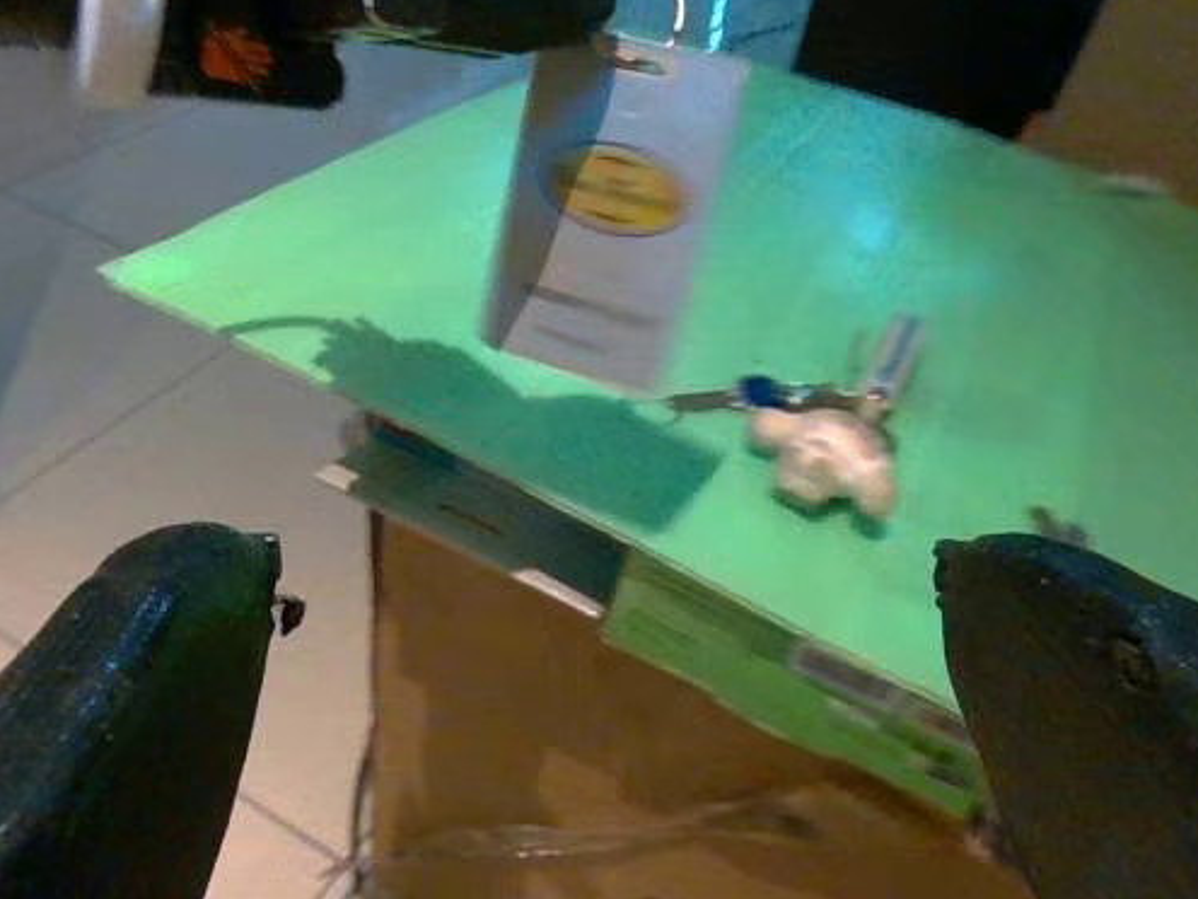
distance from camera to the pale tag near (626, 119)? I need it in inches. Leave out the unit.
9.4
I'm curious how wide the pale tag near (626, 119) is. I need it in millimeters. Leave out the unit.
50
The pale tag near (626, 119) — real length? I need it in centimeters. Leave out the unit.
8.2
